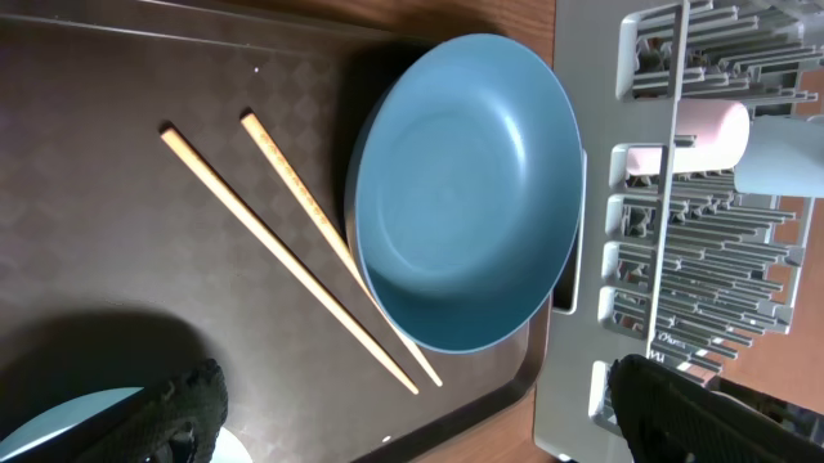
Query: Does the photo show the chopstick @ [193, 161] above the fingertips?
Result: Yes.
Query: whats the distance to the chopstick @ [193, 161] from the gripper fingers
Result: That's about 6.6 inches.
